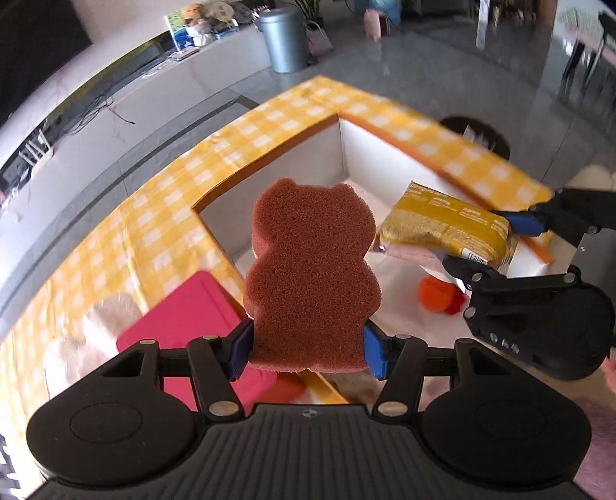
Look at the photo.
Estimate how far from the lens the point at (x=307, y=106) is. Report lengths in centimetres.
approx. 51.7 centimetres
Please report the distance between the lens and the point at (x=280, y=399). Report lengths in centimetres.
approx. 24.5 centimetres
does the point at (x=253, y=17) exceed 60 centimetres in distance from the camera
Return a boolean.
true
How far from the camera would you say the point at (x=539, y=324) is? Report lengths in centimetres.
approx. 8.9 centimetres
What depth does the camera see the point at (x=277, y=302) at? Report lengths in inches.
approx. 5.1 inches
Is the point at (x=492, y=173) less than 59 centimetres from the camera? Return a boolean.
true
